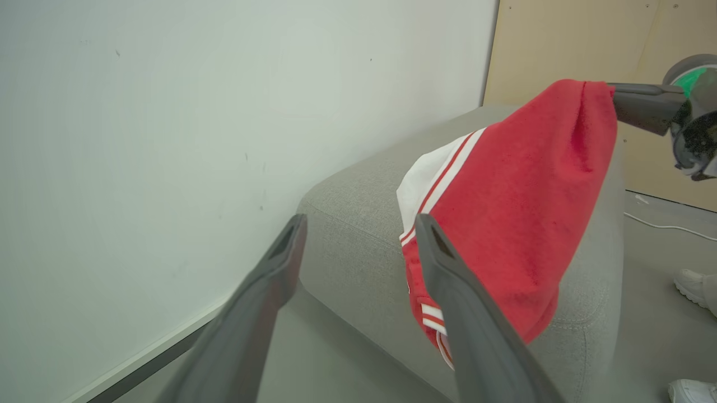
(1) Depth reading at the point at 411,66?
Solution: 92.1 cm
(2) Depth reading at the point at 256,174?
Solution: 61.3 cm
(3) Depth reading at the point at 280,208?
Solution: 69.4 cm
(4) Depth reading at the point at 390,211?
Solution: 47.4 cm
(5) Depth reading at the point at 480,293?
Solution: 7.7 cm
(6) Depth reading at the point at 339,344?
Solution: 62.2 cm
